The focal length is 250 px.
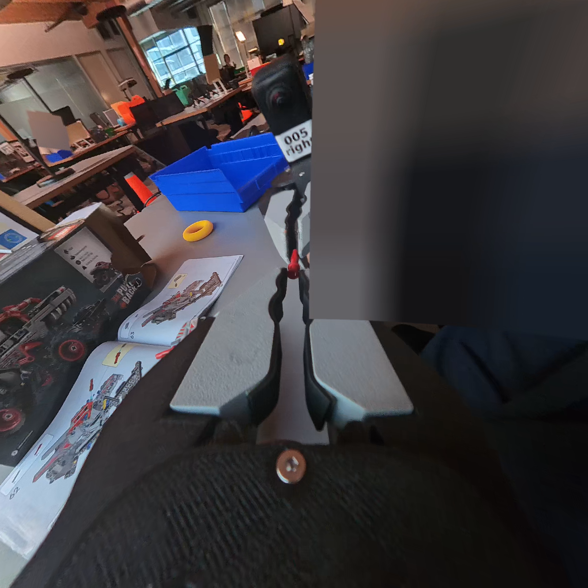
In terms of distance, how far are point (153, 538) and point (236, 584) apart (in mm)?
16

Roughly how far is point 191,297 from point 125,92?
6847 millimetres

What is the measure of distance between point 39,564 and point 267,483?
0.128 ft

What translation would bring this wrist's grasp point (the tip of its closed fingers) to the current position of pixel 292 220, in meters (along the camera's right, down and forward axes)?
(-0.001, -0.041, 0.035)

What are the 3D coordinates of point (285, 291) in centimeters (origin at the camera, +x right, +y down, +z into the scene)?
(-0.5, -0.2, 12.8)

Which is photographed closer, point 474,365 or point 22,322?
point 474,365

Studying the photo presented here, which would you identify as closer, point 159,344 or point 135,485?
point 135,485

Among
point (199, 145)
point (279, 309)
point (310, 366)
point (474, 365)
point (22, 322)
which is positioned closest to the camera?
point (310, 366)

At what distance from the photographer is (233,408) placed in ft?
0.21

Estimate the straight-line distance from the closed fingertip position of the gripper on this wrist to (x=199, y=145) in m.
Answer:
3.80

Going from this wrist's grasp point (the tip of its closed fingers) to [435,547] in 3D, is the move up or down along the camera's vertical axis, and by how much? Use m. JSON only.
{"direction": "down", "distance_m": 0.056}

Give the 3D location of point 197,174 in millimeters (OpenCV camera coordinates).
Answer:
(-206, -256, 527)

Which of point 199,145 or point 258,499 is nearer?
point 258,499

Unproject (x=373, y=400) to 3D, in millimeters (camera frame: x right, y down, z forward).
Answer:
(21, 28, 66)

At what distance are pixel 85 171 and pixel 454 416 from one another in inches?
87.34

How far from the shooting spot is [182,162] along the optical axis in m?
0.69

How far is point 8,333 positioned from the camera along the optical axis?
0.864 ft

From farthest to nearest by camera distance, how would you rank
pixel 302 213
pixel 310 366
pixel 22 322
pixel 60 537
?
pixel 22 322, pixel 302 213, pixel 310 366, pixel 60 537

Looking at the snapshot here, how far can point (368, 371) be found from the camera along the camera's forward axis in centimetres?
7.4

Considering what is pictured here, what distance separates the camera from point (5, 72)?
15.006 feet

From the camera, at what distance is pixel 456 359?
0.22 metres

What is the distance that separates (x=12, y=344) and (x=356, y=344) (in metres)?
0.37

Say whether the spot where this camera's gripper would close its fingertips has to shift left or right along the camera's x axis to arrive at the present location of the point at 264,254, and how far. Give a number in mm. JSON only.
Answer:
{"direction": "left", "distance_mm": 50}

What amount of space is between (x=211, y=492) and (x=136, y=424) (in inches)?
1.11

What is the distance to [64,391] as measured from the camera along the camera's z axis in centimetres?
30.7

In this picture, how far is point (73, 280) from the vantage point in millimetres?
324

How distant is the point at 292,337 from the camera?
0.933ft
